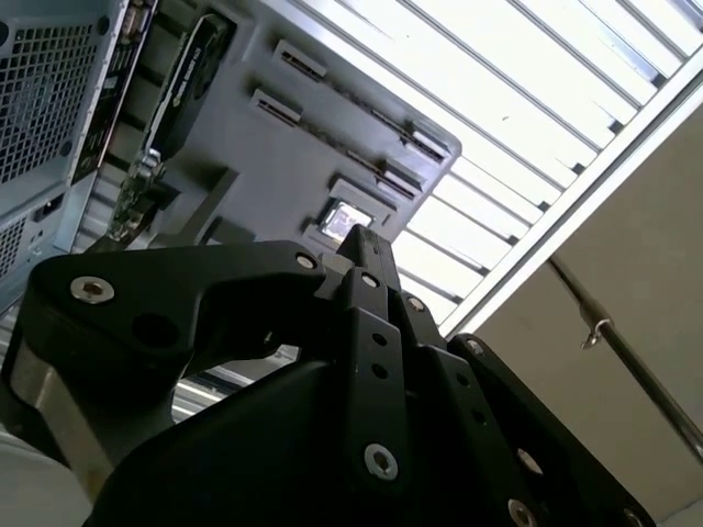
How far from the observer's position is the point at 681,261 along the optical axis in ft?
4.486

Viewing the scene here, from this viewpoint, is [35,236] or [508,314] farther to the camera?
[508,314]

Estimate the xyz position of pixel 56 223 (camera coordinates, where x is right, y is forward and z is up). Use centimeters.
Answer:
(-24.9, 36.4, 3.3)

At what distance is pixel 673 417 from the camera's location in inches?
16.64

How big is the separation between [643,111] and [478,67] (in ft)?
0.449

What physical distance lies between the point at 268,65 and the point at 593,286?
1.417 metres

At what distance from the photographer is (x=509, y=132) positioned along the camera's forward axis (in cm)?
34.3

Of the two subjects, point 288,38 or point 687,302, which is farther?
point 687,302

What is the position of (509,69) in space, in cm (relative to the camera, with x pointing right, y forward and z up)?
(11.7, 31.9, 14.3)

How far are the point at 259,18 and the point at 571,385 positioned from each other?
1759 mm

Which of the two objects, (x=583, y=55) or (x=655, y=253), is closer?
(x=583, y=55)

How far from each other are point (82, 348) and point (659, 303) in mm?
1766

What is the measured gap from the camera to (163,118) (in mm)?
259

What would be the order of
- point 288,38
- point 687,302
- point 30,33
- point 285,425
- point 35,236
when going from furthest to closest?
point 687,302, point 35,236, point 288,38, point 30,33, point 285,425

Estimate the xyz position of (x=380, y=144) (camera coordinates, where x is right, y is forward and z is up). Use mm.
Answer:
(23, 340, 93)

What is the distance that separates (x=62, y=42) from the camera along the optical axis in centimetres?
21.4

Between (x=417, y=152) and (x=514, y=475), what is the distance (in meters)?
0.298

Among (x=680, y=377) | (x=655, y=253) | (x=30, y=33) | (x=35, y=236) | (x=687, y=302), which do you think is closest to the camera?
(x=30, y=33)

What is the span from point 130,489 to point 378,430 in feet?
0.114

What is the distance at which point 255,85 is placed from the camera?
0.318 metres

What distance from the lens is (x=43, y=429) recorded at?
0.073m

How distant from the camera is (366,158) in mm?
346

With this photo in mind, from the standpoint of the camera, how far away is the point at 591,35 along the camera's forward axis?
30.8 centimetres
